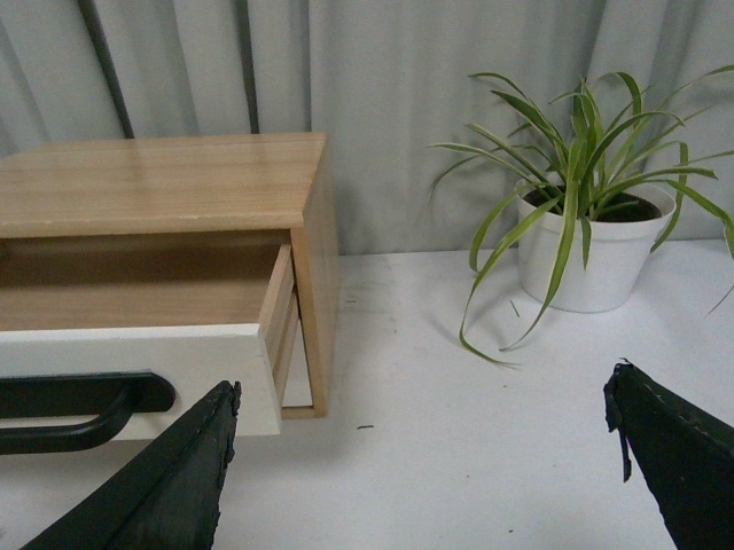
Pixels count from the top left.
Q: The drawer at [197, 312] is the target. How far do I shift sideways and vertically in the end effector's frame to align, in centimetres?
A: 14.1 centimetres left, 13.0 centimetres down.
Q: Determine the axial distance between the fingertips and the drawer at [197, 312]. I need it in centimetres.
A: 21.9 centimetres.
